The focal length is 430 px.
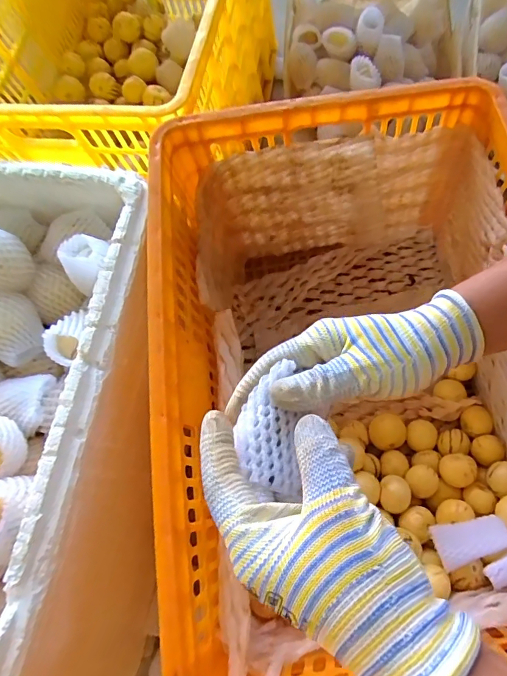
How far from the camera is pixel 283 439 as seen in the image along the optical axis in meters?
0.264

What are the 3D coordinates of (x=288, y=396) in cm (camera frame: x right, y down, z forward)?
(2.5, 3.5, 25.9)

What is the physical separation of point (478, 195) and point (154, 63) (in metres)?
0.711

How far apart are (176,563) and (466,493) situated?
1.281 feet

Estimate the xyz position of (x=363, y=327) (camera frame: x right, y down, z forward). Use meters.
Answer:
(0.075, -0.007, 0.266)

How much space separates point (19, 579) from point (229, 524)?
0.270 meters

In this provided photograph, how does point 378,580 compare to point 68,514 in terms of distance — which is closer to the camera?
point 378,580

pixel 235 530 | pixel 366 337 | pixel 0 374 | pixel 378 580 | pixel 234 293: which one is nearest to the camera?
pixel 378 580

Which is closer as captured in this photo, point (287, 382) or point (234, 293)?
point (287, 382)

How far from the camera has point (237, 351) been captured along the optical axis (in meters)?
0.526

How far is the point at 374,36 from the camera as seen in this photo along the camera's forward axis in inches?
31.47

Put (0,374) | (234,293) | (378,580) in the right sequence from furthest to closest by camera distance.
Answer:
(234,293)
(0,374)
(378,580)

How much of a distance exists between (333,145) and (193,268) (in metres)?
0.236

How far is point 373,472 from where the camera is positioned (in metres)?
0.576

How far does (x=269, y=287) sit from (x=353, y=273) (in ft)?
0.495

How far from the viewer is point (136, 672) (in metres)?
0.603

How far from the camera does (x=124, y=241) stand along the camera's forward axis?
0.485 m

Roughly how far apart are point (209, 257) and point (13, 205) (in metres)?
0.254

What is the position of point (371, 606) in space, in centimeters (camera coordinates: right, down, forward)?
(5.2, 11.2, 17.3)

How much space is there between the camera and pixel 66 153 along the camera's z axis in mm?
644

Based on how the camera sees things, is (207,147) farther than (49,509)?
Yes

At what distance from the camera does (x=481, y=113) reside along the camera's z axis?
469mm

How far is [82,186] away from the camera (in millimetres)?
531
